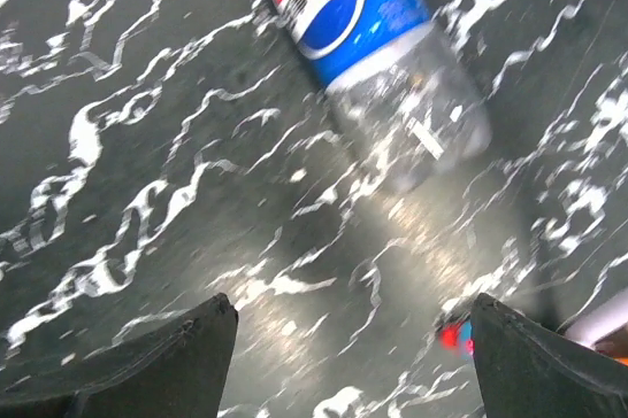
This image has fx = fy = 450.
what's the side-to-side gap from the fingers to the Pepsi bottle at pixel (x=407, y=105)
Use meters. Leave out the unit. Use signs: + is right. +0.026
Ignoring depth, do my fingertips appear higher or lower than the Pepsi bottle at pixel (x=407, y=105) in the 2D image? lower
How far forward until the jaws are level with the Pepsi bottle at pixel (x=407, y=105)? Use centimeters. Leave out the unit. 10.7
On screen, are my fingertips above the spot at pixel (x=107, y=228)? no
